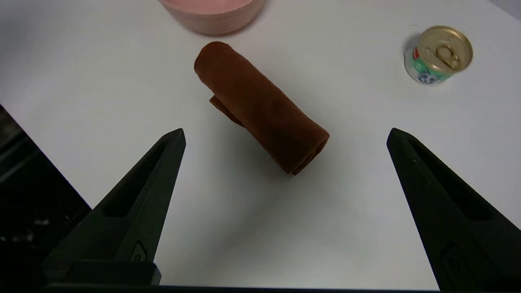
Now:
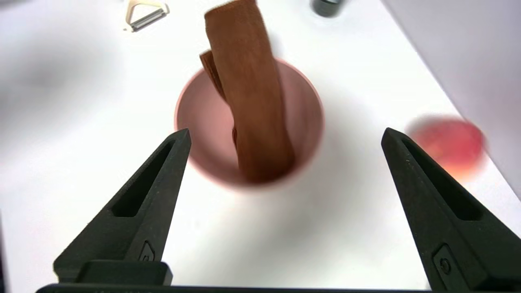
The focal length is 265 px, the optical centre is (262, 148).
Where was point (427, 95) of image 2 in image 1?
out of view
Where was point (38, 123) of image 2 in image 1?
[22, 62]
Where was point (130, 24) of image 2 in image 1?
out of view
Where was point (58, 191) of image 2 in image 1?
[70, 107]
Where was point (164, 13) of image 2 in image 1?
out of view
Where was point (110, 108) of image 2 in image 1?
[84, 29]
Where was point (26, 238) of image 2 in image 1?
[62, 150]
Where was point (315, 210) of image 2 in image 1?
[296, 45]
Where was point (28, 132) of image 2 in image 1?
[17, 72]
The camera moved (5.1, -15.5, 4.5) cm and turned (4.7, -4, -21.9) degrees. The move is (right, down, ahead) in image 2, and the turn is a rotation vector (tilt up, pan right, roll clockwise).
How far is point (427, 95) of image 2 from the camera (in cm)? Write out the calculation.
Match in image 1: out of view, so can't triangulate
Estimated depth: about 38.9 cm
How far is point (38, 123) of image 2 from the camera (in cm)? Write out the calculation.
Match in image 1: (22, 62)
Lens distortion: small
Corrected for the turn = (22, 62) rotated by (-4.7, 4, 21.9) degrees = (101, 17)
Disparity in y = 17 - 123 = -106 px
Pixels from centre = 17 - 148 = -131 px
Depth = (focal length * move down - pixels from centre * move ahead) / disparity = (265 * (-15.5) - (-131) * 4.5) / (-106) = (-4107.5 - (-589.5)) / (-106) = -3518 / (-106) = 33.2 cm
